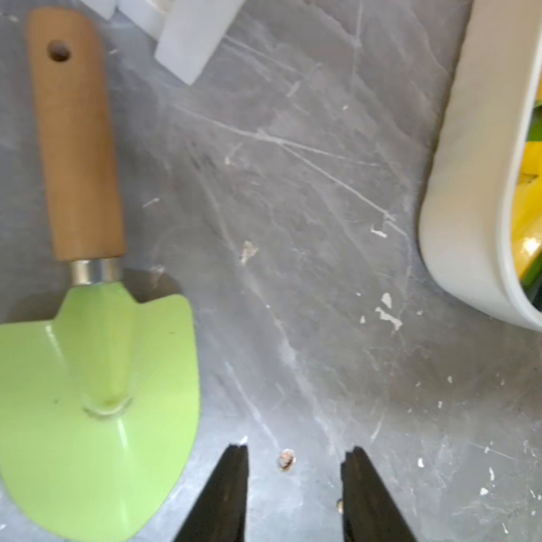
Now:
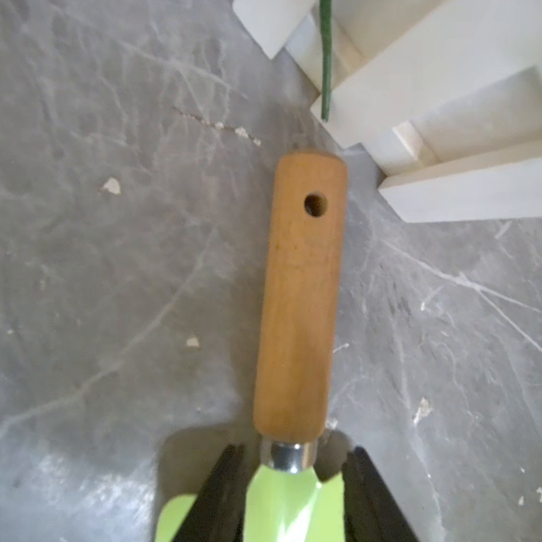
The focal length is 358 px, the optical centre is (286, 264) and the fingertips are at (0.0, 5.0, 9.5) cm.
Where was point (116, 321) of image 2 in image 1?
out of view
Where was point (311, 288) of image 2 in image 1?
[72, 124]
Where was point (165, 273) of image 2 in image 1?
out of view
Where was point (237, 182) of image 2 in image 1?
[1, 56]
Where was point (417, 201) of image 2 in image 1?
[177, 52]
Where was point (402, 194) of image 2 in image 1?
[165, 51]
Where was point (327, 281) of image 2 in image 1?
[87, 118]
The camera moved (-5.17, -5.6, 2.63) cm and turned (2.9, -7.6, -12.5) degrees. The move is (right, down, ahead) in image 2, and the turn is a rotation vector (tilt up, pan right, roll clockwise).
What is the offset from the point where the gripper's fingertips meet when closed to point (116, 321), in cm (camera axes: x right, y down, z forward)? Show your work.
In image 1: out of view, so can't triangulate
Depth ≈ 10.7 cm
Right of the camera = (x − centre x) × depth ÷ focal length = (116 − 286) × 10.7 ÷ 358 = -5.1 cm
Down from the camera = (y − centre y) × depth ÷ focal length = (321 − 264) × 10.7 ÷ 358 = 1.7 cm
From the fingertips = (right, down, depth) − fingertips = (-5.1, 1.7, 10.7) − (0.0, 5.0, 9.5) = (-5.1, -3.3, 1.2) cm
Between the fingers? no
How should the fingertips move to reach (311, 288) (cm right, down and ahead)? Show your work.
In image 1: (72, 124)
Lens distortion: small
Without the rotation = (72, 124) rotated by (-2.9, 7.6, 12.5) degrees = (165, 118)
Shift in y = 118 − 288 = -170 px
Pixels from centre = 118 − 264 = -146 px
Depth = (focal length × move down − pixels from centre × move ahead) ÷ shift = (358 × (-5.6) − (-146) × 2.63) ÷ (-170) = (-2004.8 − (-383.98)) ÷ (-170) = -1620.82 ÷ (-170) = 9.5 cm
Right of the camera = (x − centre x) × depth ÷ focal length = (311 − 286) × 9.5 ÷ 358 = 0.7 cm
Down from the camera = (y − centre y) × depth ÷ focal length = (288 − 264) × 9.5 ÷ 358 = 0.6 cm
From the fingertips = (right, down, depth) − fingertips = (0.7, 0.6, 9.5) − (0.0, 5.0, 9.5) = (0.7, -4.4, 0.0) cm
Between the fingers? no
